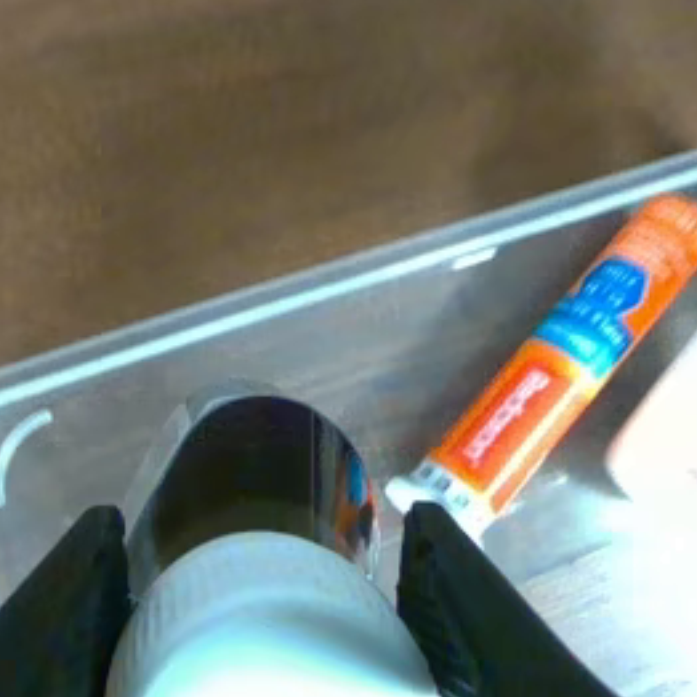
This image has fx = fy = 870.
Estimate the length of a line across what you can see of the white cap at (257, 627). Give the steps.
Physical size ≈ 2.5 cm
Edge pixels: (126, 627), (405, 627)
Size in the image = 405 - 126 = 279 px
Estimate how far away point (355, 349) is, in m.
0.290
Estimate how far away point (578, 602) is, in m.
0.296
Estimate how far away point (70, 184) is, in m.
0.279
